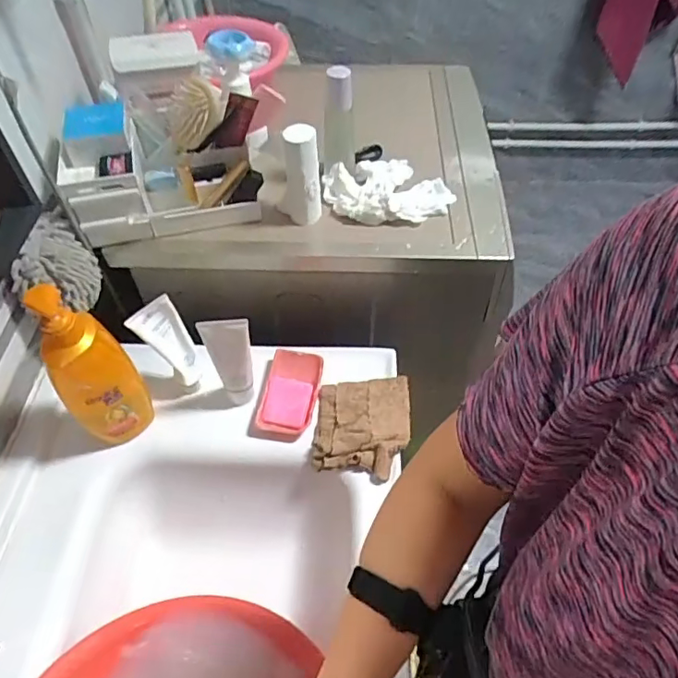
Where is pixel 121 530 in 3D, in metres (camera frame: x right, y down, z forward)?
(-0.294, 0.259, 0.722)

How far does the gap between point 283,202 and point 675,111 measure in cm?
188.3

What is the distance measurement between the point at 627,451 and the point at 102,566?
0.694m

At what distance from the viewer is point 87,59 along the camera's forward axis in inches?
32.13

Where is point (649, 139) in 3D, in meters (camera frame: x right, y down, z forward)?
(1.184, -0.762, 2.038)

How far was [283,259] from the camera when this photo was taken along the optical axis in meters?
0.766

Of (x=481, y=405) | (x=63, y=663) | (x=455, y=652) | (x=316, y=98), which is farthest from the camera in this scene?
(x=316, y=98)

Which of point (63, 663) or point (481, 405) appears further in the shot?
point (63, 663)

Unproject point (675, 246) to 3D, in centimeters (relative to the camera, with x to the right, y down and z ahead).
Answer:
(13.8, -3.8, 22.0)

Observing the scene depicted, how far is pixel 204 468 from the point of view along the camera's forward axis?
720 mm

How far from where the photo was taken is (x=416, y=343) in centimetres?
86.9

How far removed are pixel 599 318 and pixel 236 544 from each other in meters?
0.637

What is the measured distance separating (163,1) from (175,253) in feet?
2.145

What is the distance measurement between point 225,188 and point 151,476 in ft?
1.371

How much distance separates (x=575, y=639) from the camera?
29.6 centimetres

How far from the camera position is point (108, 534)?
71.8 cm

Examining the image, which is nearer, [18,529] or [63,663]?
[63,663]

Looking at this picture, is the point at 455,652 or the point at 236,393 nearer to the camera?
the point at 455,652

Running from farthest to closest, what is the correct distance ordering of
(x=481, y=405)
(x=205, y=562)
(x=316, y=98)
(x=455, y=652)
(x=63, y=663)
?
(x=316, y=98), (x=205, y=562), (x=63, y=663), (x=455, y=652), (x=481, y=405)

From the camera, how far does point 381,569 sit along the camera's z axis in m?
0.402

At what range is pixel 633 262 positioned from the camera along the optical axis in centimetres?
23.3

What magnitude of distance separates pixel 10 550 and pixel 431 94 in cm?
109.4

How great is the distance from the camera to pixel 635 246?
23.5 cm
